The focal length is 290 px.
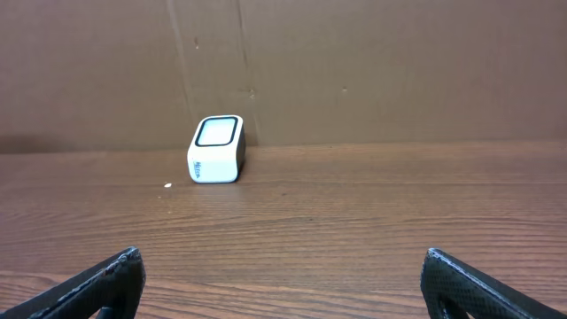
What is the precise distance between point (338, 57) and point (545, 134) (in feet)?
1.417

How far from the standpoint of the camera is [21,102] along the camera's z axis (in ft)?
2.345

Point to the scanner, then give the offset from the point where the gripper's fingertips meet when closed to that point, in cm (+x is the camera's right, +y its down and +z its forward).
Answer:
(217, 148), offset (-11.2, -5.2, 41.3)

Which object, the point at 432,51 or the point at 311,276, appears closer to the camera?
the point at 311,276

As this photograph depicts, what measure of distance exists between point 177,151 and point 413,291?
56.2 cm

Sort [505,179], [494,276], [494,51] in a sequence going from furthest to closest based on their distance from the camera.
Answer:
1. [494,51]
2. [505,179]
3. [494,276]

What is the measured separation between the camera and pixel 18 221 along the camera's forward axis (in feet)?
1.546

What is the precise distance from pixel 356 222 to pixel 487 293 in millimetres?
334

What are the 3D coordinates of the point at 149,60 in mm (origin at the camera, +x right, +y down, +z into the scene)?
(-284, -211, 617)

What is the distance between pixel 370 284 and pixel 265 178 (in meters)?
0.272

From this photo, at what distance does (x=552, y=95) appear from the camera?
52.7 centimetres

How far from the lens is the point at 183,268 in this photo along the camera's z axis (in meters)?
0.342

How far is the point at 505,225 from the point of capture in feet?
1.170

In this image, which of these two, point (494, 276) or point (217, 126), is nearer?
point (494, 276)

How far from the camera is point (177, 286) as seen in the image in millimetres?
320

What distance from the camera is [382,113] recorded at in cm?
59.0

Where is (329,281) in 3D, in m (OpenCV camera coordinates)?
(0.052, 0.132, 0.307)

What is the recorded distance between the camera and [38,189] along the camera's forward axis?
0.568 metres
